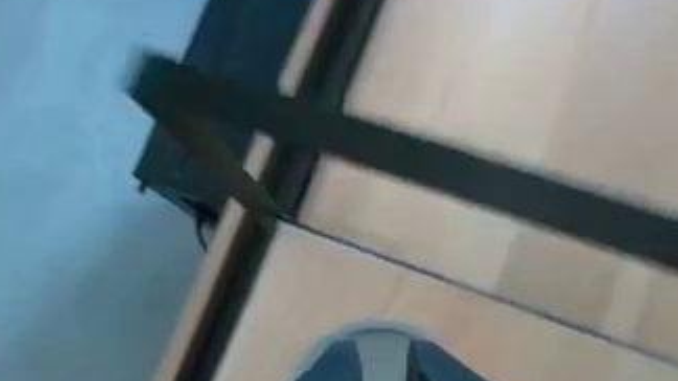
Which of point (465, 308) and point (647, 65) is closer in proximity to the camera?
point (465, 308)

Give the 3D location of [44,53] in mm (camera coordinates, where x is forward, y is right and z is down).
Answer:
(1448, -627, -290)

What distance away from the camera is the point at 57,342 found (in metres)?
1.233

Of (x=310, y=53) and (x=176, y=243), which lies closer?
(x=310, y=53)

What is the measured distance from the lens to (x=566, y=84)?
326 millimetres

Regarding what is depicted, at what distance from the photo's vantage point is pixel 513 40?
338 millimetres

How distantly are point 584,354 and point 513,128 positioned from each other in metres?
0.119

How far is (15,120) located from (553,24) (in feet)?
4.358

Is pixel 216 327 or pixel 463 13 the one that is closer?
pixel 216 327

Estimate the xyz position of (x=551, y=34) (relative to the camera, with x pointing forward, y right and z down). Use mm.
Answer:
(335, 101, -74)

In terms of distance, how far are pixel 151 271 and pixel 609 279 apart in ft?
3.495

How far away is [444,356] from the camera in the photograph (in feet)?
0.320

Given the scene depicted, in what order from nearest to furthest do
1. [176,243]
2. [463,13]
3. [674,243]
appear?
[674,243], [463,13], [176,243]

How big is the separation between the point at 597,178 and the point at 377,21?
134 millimetres

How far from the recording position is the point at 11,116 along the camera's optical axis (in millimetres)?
1414

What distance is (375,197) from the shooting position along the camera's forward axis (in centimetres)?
32.5

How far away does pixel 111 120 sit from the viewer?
1.364m

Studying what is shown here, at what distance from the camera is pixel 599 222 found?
0.127m

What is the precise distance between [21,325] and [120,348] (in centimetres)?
21.6

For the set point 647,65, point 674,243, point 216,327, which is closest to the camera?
point 674,243

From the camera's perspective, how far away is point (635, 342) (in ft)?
0.933

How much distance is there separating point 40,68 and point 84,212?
35.5 cm

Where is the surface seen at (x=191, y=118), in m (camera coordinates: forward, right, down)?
(0.155, -0.034, -0.016)
